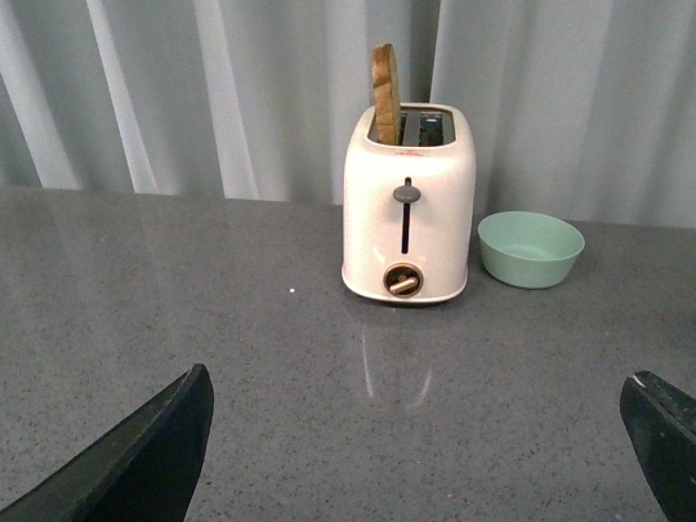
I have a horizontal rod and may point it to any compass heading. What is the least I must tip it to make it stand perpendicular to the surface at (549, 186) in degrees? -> roughly 4 degrees
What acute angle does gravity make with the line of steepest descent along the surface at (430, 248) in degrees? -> roughly 1 degree
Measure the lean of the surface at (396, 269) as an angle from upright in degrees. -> roughly 7 degrees
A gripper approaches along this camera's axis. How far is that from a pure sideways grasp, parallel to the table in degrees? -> roughly 29 degrees
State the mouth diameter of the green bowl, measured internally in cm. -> roughly 11.4 cm
